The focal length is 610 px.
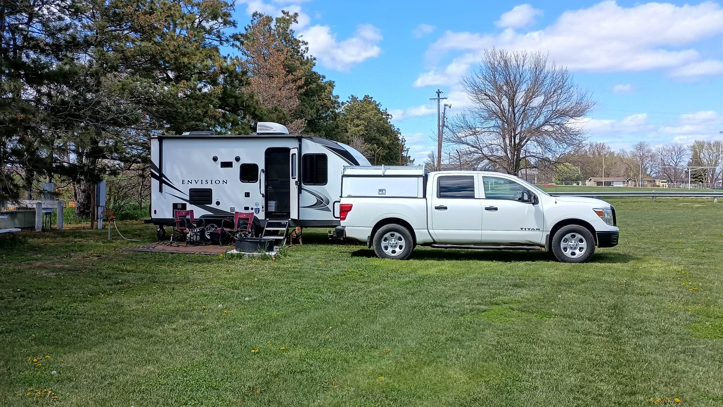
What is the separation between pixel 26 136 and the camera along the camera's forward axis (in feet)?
38.8

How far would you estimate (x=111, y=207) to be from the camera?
2230 cm

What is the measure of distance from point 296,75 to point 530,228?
95.6ft

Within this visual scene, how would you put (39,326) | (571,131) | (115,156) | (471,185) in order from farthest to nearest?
(571,131) → (115,156) → (471,185) → (39,326)

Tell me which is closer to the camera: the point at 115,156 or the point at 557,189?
the point at 115,156

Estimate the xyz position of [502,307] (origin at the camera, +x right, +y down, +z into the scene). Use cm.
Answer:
(181, 134, 798)

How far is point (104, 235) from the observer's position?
53.5 feet

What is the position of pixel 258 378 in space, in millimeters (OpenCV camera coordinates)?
(-864, 1469, 5128)

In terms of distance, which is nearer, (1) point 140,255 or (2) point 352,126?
(1) point 140,255

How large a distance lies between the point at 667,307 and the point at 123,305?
23.1 ft

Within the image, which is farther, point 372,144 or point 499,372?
point 372,144

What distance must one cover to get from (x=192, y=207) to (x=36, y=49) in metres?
4.95

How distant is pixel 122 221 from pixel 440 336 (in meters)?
18.1

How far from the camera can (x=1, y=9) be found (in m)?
11.8

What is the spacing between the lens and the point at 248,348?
19.6 feet

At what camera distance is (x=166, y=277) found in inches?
397

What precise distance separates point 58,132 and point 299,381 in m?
10.8

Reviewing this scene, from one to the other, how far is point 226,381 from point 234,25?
20.3 meters

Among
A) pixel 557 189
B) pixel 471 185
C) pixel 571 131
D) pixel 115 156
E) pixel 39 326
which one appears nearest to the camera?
pixel 39 326

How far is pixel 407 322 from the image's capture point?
7.12 meters

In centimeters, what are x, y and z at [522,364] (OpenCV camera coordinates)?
(144, 145, 560)

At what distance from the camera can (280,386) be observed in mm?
4963

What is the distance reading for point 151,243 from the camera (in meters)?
14.9
